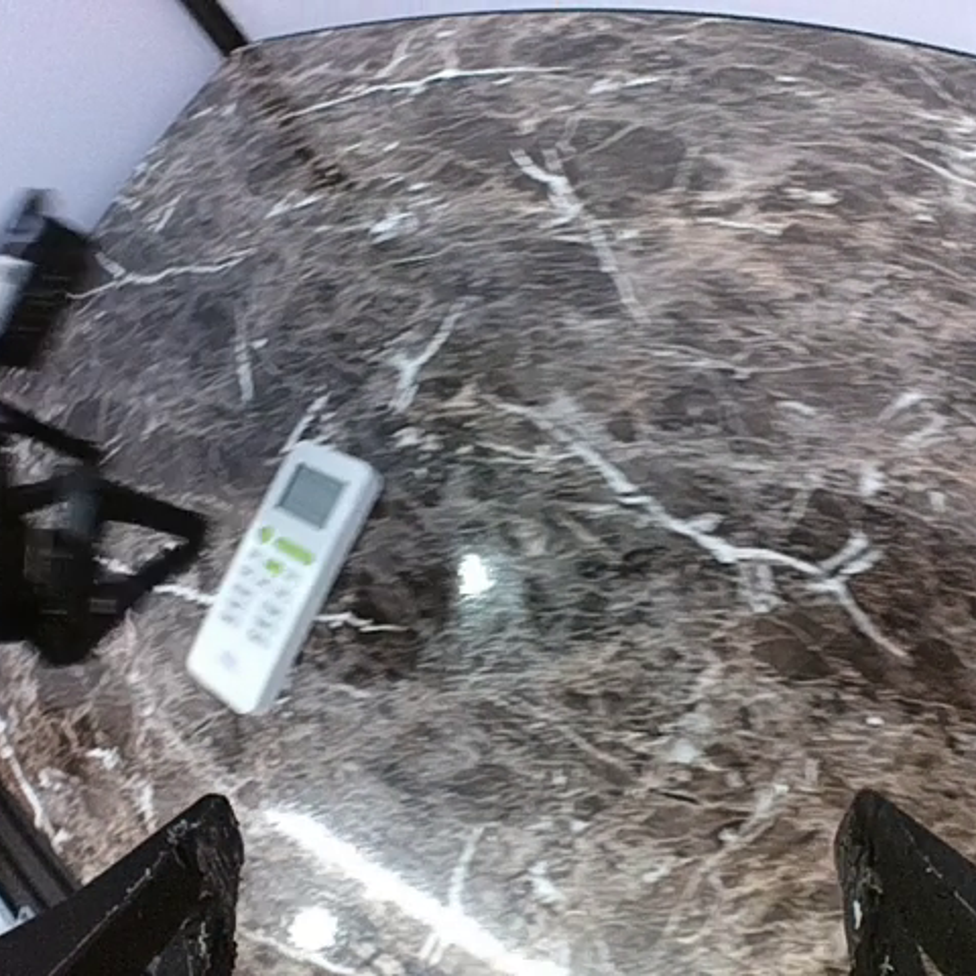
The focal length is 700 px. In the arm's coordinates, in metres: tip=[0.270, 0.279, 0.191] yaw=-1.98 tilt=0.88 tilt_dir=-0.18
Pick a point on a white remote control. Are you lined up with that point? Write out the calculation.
White remote control: at (281, 574)
Going straight down, the gripper lands at: (662, 794)
Error right in the image ~ -0.178 m
Error up in the image ~ 0.101 m
Image right, in the arm's axes = (cos(yaw), sin(yaw)) = (cos(-1.98), sin(-1.98)) = (-0.398, -0.917)
Image up, in the arm's axes = (-sin(yaw), cos(yaw)) = (0.917, -0.398)
Move = error right * image right + error up * image up = -0.178 * (-0.398, -0.917) + 0.101 * (0.917, -0.398) = (0.163, 0.123) m
New position = tip + move = (0.270, 0.279) + (0.163, 0.123) = (0.433, 0.402) m
Distance to move = sqrt(0.163**2 + 0.123**2) = 0.204 m
Lined up (within 0.02 m)? 0.204 >= 0.02, so no
